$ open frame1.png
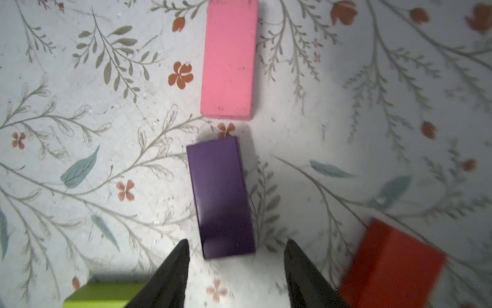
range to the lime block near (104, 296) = 101 mm
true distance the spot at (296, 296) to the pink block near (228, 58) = 115 mm
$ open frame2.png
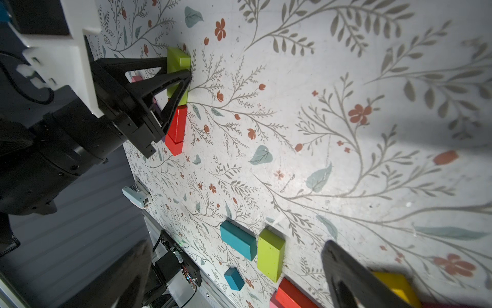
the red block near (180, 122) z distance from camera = 260 mm
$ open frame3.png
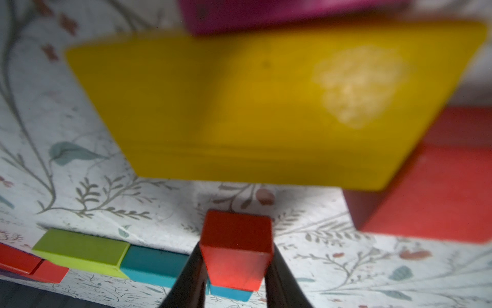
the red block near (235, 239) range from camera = 70 mm
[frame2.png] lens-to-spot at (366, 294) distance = 64 mm
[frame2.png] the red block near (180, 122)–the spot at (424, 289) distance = 292 mm
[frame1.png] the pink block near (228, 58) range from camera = 91 mm
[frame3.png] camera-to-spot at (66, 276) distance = 255 mm
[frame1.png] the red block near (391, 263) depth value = 84 mm
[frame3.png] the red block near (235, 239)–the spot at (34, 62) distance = 80 mm
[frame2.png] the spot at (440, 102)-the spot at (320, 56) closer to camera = The spot at (440, 102)
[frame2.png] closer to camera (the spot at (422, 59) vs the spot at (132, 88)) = The spot at (422, 59)
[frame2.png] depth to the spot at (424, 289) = 126 mm
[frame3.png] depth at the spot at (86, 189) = 84 mm
